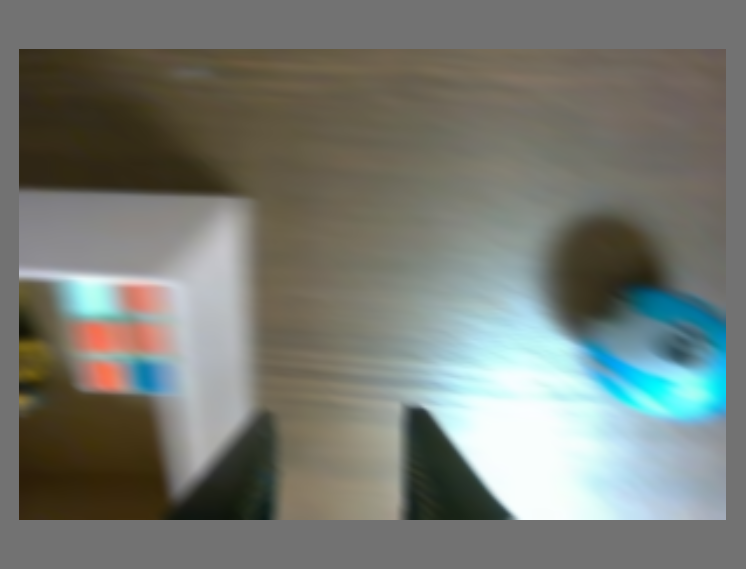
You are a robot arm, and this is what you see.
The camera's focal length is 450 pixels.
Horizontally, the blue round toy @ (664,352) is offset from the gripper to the right.
